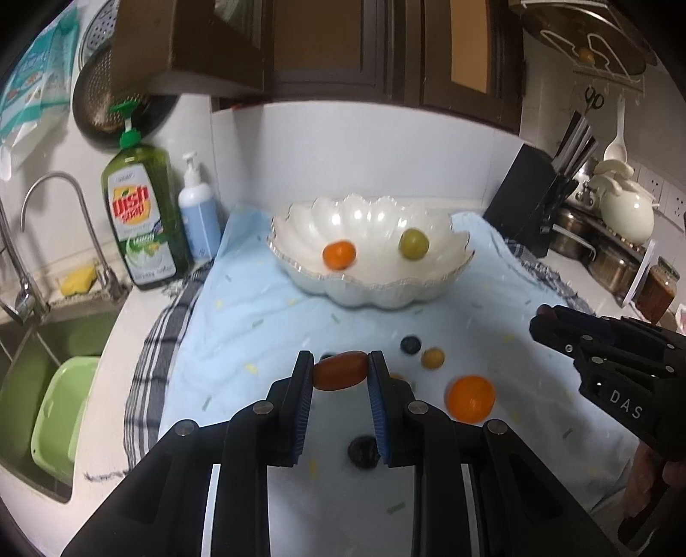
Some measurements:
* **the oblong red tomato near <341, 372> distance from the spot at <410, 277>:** 273 mm
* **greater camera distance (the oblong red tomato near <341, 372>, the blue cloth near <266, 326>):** The blue cloth
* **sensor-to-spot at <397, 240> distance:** 444 mm
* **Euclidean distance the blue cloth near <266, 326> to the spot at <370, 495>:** 207 mm
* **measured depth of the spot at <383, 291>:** 261 mm
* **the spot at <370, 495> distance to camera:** 152 mm
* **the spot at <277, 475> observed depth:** 161 mm
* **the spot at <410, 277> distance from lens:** 366 mm
